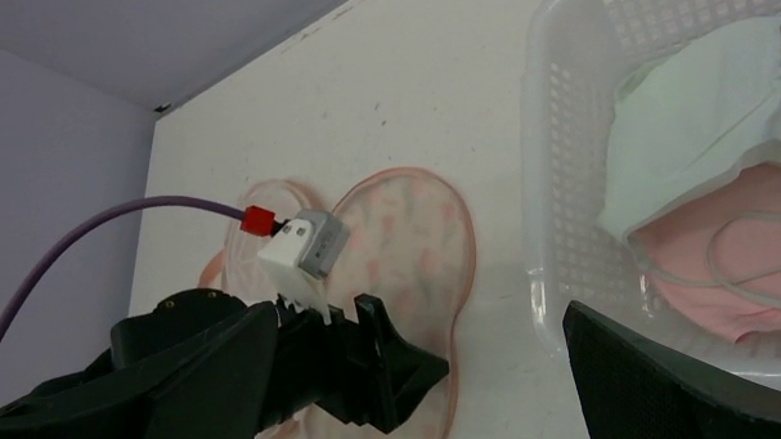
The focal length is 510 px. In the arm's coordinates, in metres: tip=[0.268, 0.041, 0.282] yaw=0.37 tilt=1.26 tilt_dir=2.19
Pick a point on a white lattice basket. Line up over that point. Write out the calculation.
White lattice basket: at (566, 169)
Going straight down, the gripper lands at: (654, 343)
Offset right in the image ≈ -0.023 m
Offset up in the image ≈ 0.111 m
Image right, in the arm's axes = (cos(yaw), sin(yaw)) = (cos(0.37), sin(0.37)) = (0.932, 0.362)
Image up, in the arm's axes = (-sin(yaw), cos(yaw)) = (-0.362, 0.932)
Move = offset right × image right + offset up × image up = -0.023 × (0.932, 0.362) + 0.111 × (-0.362, 0.932) = (-0.062, 0.095) m
Goal = tip + move = (0.268, 0.041) + (-0.062, 0.095) = (0.206, 0.136) m
Distance to move = √((-0.062)² + 0.095²) = 0.113 m
Lined up to begin with (within 0.02 m)? 0.113 ≥ 0.02, so no
